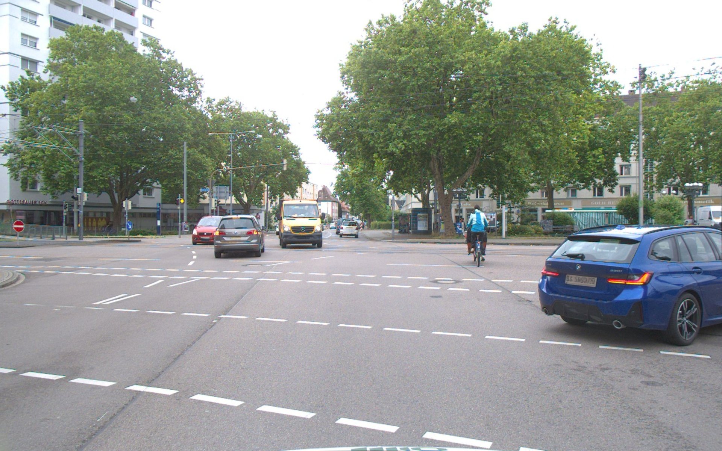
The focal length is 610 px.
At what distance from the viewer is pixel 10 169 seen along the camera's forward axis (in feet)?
218

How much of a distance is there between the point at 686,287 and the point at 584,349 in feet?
5.14

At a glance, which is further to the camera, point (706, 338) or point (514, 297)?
point (514, 297)

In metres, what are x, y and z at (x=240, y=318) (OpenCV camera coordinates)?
(-1.97, 1.43, 9.43)

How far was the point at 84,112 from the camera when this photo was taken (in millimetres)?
56971

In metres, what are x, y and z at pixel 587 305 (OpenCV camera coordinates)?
(2.74, 0.99, 7.55)

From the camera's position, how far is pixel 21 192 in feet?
237

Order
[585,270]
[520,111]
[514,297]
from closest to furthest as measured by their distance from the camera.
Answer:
[585,270], [514,297], [520,111]

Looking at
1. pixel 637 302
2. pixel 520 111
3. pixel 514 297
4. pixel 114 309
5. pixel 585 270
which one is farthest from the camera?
pixel 520 111

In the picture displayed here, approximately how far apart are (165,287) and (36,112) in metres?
57.9

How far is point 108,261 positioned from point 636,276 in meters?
20.1

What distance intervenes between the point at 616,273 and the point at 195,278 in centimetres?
1158

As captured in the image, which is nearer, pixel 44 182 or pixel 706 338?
pixel 706 338

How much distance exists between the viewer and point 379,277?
15462 mm

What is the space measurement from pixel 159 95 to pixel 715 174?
6067cm

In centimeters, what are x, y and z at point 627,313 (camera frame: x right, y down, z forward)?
(314, 106, 732)

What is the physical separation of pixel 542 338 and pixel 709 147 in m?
69.0

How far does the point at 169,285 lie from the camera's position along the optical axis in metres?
14.6

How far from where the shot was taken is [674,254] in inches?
329

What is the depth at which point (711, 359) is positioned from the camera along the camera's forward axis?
22.7ft

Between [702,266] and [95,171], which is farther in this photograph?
[95,171]

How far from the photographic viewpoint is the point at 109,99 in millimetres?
58952

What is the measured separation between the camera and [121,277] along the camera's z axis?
1674 cm
